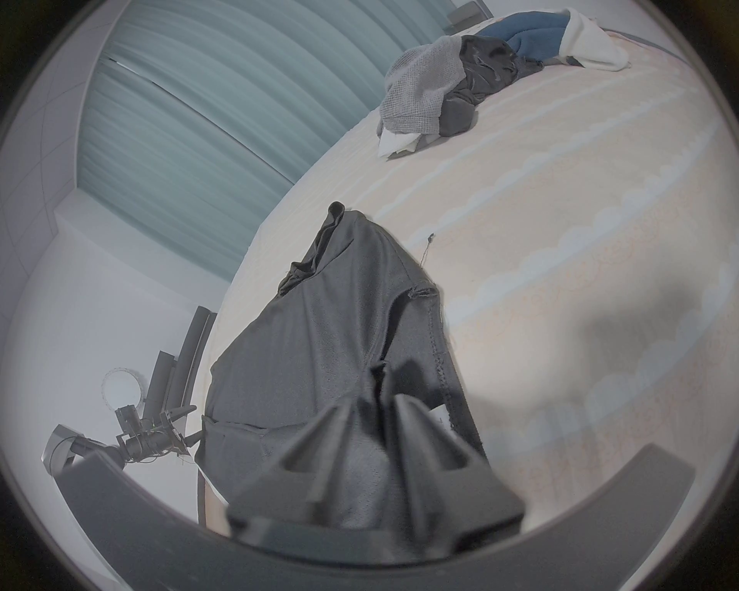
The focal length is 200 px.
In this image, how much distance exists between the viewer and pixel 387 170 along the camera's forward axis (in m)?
0.280

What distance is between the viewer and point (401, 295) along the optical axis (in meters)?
0.138

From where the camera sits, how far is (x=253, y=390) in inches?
9.62

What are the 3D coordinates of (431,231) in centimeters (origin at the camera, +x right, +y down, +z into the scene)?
(5.3, -5.4, 16.1)

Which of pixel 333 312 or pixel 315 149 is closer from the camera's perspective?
pixel 333 312

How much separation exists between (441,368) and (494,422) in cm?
4.0

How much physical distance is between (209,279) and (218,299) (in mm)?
290

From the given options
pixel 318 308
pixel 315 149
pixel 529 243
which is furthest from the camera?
pixel 315 149

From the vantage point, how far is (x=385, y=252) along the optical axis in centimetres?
17.8

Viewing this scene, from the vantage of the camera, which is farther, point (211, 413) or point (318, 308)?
point (211, 413)

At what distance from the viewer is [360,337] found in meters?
0.153

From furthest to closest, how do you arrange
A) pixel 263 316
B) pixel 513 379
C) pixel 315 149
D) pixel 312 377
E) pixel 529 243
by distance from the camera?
pixel 315 149
pixel 263 316
pixel 312 377
pixel 529 243
pixel 513 379

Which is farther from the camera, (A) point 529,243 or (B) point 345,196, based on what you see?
(B) point 345,196

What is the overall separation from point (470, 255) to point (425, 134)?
0.215 m

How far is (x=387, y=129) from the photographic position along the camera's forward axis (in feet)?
0.784

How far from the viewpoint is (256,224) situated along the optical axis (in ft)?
5.471

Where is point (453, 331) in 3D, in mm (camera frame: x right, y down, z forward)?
(51, 22, 114)

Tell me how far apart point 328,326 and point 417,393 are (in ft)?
0.364

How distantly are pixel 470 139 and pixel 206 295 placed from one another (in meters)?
2.762

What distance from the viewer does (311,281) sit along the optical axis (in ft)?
0.862

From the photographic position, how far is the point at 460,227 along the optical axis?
0.468 feet

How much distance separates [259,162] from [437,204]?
164.7cm

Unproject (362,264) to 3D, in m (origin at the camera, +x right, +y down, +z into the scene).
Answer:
(-0.006, -0.030, 0.188)
